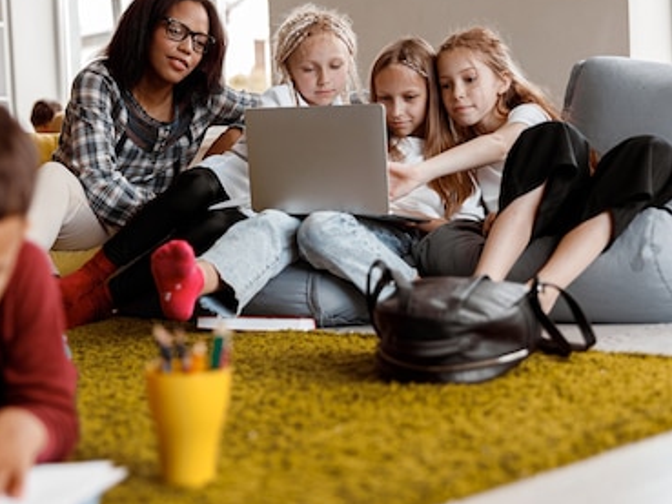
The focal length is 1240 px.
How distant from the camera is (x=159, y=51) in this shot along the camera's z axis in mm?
2802

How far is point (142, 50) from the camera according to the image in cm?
282

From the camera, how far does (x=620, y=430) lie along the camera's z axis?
5.11 ft

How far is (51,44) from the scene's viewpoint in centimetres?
654

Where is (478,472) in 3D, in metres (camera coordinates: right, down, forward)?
(0.15, 0.24, 1.37)

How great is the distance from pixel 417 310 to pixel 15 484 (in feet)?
2.76

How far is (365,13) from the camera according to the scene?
201 inches

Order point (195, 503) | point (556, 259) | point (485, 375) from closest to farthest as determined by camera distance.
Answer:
point (195, 503) → point (485, 375) → point (556, 259)

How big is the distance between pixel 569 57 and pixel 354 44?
1.71 m

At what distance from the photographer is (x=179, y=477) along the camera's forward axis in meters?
1.29

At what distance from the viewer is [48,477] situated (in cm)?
123

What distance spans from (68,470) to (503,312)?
0.83 metres

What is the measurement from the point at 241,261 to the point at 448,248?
439 mm

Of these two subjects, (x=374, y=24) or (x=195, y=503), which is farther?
(x=374, y=24)

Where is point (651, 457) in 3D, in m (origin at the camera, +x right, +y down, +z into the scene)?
(0.37, 0.24, 1.48)

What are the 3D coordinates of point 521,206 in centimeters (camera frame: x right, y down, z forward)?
(36, -9, 243)

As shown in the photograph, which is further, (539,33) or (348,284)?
(539,33)

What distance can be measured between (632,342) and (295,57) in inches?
42.5

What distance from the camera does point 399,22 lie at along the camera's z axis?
16.4 feet

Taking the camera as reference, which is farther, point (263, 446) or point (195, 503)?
point (263, 446)

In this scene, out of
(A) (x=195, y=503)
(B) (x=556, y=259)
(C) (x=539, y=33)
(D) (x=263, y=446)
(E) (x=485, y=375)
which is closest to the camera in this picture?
(A) (x=195, y=503)

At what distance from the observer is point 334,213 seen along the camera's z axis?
8.61 ft

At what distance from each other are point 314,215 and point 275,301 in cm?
21
